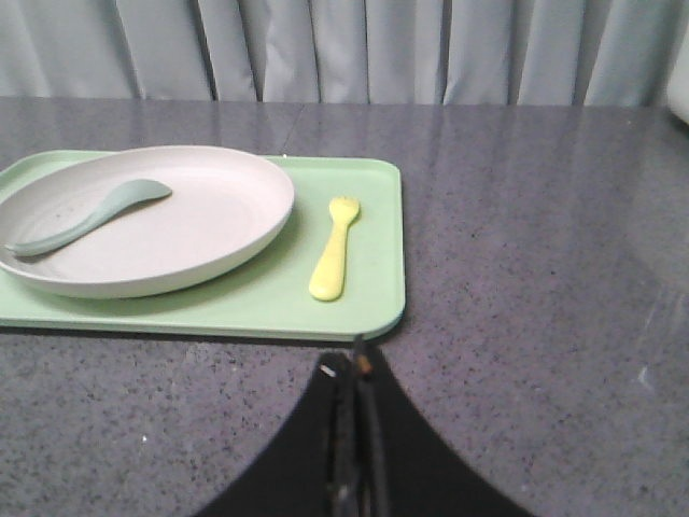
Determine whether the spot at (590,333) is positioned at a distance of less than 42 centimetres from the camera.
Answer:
Yes
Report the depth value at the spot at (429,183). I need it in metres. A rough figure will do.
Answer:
Maybe 0.51 metres.
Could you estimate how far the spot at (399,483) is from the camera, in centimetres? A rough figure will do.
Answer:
It's roughly 7 centimetres from the lens.
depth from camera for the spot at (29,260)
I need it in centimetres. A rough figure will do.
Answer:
Close to 39 centimetres.
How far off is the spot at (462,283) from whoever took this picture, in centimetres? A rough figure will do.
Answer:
The camera is 37 centimetres from the spot at (462,283).
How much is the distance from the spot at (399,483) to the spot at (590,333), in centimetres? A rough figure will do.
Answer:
Roughly 30 centimetres in a straight line.
